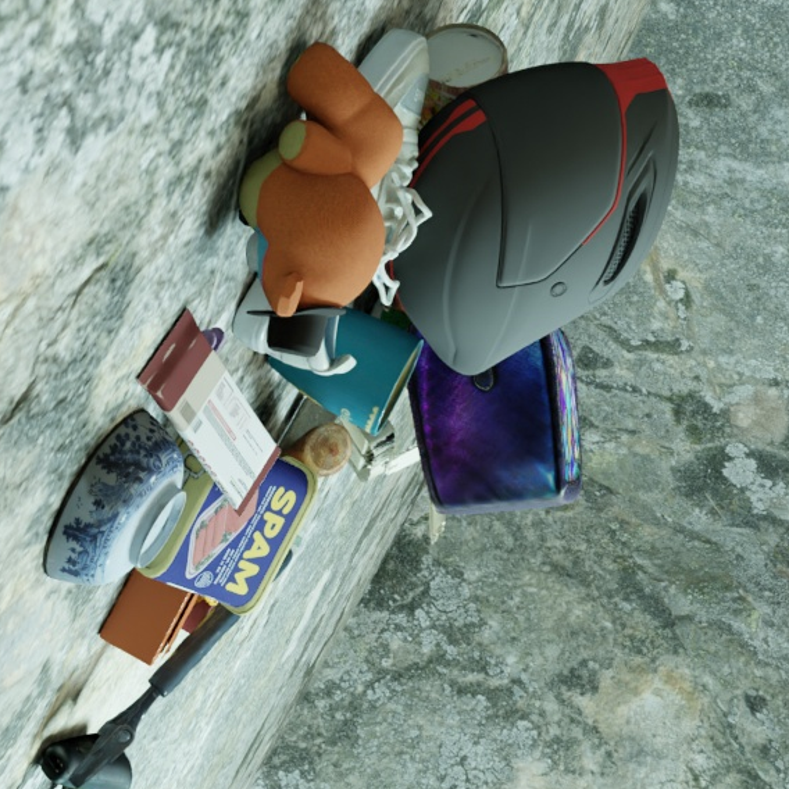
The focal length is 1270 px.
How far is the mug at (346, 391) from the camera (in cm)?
102.0
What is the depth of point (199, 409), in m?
0.79
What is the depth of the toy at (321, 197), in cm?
74.3
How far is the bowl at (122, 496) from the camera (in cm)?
76.5
